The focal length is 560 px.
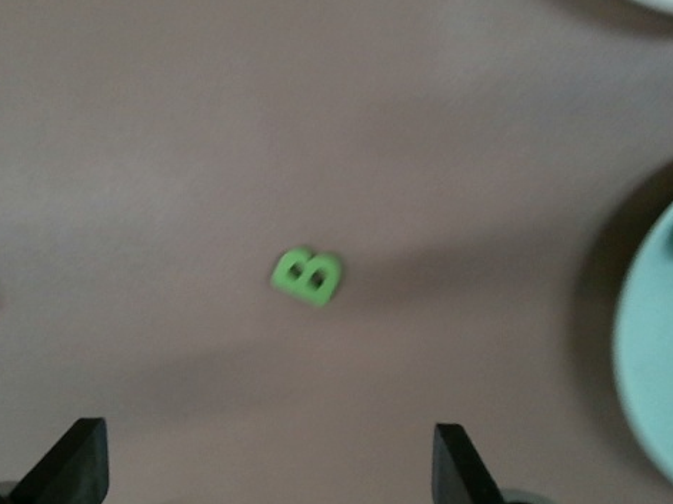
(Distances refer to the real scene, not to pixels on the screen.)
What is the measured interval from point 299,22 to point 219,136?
0.07m

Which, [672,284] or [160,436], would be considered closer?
[672,284]

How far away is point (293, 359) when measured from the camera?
0.30 m

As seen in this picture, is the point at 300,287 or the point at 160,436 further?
the point at 160,436

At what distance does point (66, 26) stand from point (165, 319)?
0.16 meters

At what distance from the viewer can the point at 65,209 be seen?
0.946ft

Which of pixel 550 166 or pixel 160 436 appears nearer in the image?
pixel 550 166

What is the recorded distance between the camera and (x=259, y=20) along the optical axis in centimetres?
27.2

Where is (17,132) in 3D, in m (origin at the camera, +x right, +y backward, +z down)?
(-0.169, -0.282, -0.064)

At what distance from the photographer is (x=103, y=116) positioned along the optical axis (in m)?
0.28

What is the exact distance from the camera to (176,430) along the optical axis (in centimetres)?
30.8

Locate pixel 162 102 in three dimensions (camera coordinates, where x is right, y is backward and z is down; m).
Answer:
(-0.090, -0.279, -0.077)

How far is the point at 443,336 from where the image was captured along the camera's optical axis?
0.30m

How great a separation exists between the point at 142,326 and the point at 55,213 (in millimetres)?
77

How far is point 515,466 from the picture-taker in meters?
0.31

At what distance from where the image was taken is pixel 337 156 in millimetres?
283

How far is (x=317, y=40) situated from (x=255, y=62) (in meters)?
0.03

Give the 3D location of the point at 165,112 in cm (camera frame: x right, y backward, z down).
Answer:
(-8.9, -28.0, -7.2)

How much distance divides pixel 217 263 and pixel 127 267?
1.95 inches

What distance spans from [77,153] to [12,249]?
2.58 inches

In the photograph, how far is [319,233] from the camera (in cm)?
28.9
